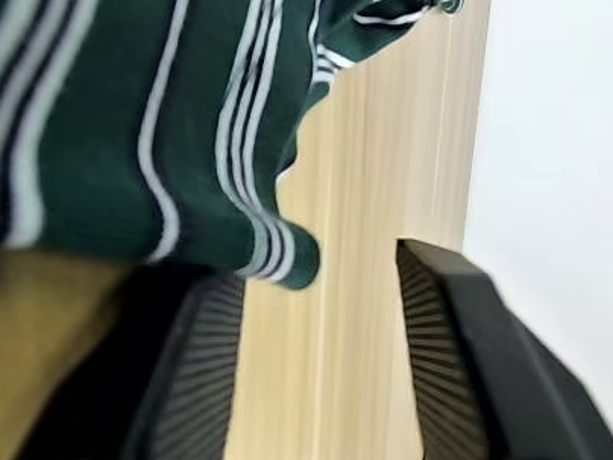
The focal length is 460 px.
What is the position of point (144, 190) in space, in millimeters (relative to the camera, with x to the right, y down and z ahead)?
(-24, -6, 68)

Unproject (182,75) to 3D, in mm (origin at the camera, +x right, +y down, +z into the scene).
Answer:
(-20, -26, 74)

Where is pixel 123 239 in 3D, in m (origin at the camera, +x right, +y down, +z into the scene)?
(-0.027, 0.001, 0.066)

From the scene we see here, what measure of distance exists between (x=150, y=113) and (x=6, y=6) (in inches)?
0.95

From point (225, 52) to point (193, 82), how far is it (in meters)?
0.011

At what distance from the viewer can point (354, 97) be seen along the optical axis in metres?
0.174

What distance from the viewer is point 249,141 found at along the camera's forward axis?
96mm

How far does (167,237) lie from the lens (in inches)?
2.75

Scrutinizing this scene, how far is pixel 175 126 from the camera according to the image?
0.075m

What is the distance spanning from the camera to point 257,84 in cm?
9.4

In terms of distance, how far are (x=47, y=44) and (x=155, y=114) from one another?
1.9 centimetres

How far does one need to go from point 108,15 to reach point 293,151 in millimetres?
68

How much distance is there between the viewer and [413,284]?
0.286ft

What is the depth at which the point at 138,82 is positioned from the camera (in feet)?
0.217

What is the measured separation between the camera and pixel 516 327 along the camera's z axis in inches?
2.72

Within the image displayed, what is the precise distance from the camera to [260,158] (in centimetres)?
10.1
